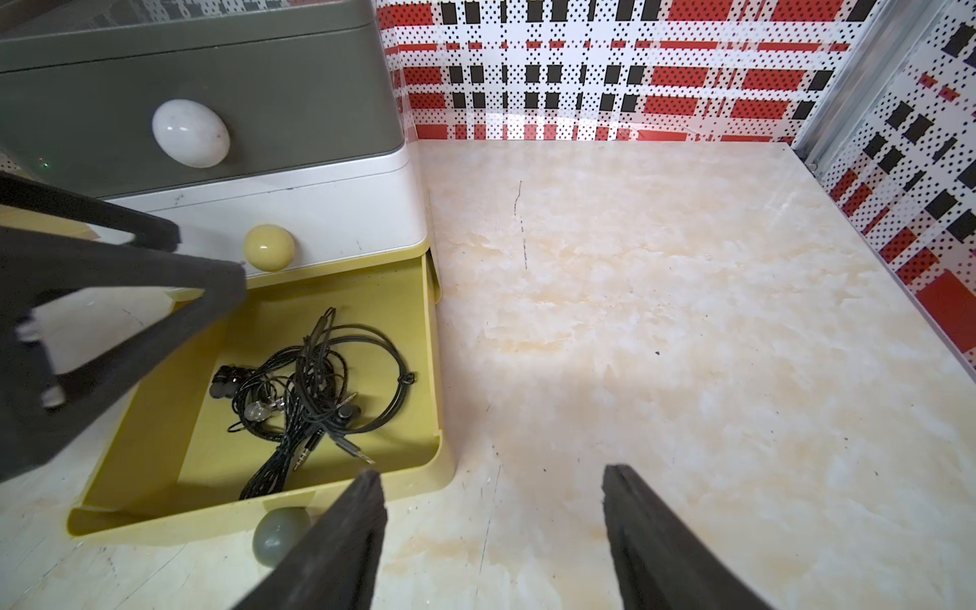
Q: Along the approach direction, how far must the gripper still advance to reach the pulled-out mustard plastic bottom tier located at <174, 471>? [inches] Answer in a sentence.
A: The fingertips would draw even with the pulled-out mustard plastic bottom tier located at <174, 471> after a forward move of 3.9 in.
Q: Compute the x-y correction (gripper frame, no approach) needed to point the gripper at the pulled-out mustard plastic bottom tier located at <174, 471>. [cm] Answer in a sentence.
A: In gripper coordinates, pointing the fingers straight at the pulled-out mustard plastic bottom tier located at <174, 471> calls for a shift of 22.5 cm to the left and 12.0 cm down.
